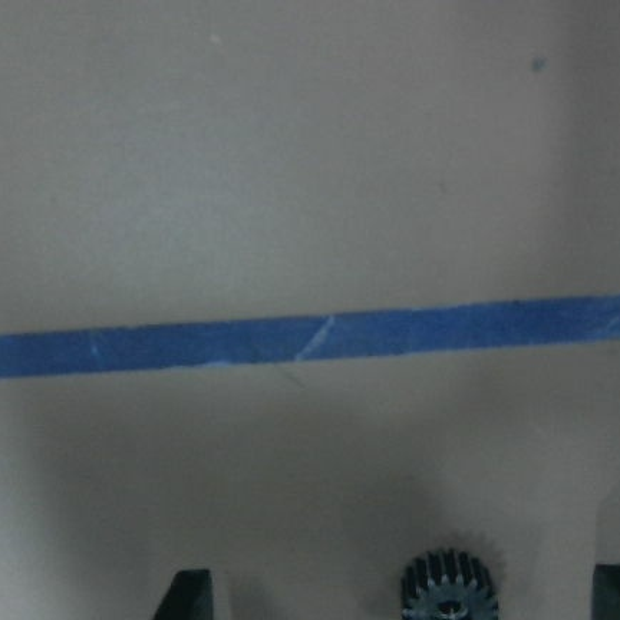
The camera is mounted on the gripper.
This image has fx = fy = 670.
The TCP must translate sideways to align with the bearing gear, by 1cm to the right.
